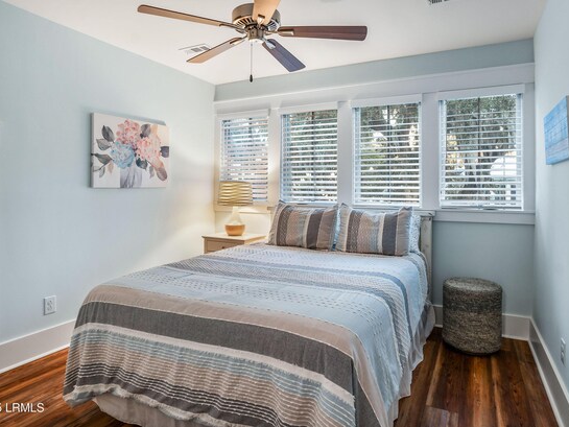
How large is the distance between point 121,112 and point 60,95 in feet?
1.90

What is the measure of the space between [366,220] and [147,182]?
87.6 inches

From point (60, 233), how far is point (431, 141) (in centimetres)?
337

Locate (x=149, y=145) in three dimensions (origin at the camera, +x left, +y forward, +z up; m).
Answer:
(1.36, 3.93, 0.69)

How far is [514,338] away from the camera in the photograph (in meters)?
3.25

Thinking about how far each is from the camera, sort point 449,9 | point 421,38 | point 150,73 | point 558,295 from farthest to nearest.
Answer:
point 150,73 → point 421,38 → point 449,9 → point 558,295

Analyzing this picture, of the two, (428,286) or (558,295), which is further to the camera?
(428,286)

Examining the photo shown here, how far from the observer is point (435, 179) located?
3549 mm

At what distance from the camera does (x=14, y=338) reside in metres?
2.93

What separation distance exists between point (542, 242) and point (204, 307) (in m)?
2.54

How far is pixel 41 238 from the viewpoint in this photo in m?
3.09

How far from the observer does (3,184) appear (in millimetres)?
2832

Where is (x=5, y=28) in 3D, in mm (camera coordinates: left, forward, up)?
(1995, 2821, 1324)

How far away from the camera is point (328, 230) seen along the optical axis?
135 inches

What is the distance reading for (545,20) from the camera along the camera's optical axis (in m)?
2.65

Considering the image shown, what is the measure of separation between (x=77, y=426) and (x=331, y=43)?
335 cm

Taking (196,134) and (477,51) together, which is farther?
(196,134)

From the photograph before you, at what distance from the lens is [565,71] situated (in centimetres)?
208

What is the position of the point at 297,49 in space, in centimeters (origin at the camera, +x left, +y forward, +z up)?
(-12, 360, 154)

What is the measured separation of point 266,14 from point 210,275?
1547 millimetres

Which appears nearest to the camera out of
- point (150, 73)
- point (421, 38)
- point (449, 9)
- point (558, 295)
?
point (558, 295)

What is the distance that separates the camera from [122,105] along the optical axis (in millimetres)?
3700

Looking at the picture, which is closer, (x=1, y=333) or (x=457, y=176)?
(x=1, y=333)
